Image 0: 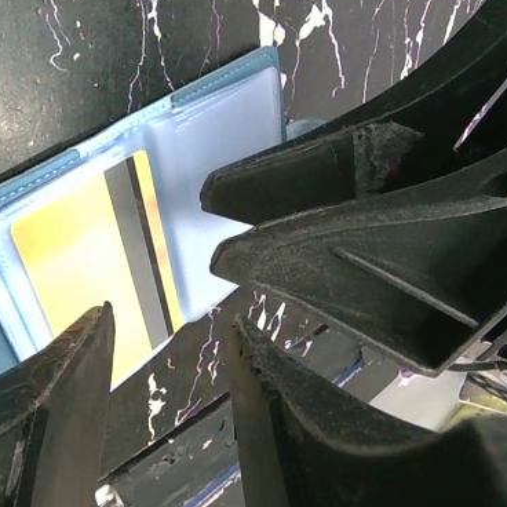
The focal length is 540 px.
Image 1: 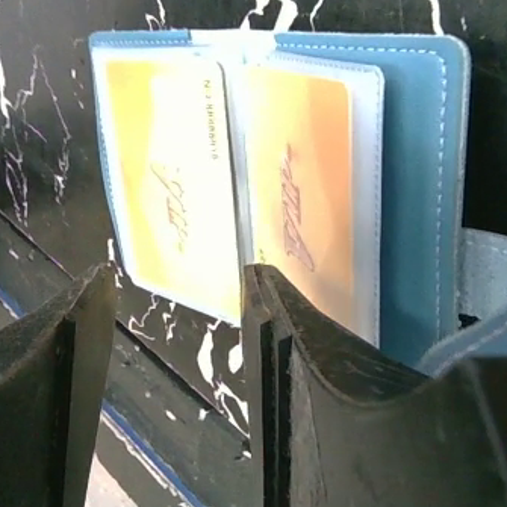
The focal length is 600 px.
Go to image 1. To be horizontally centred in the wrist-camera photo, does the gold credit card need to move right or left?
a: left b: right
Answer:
b
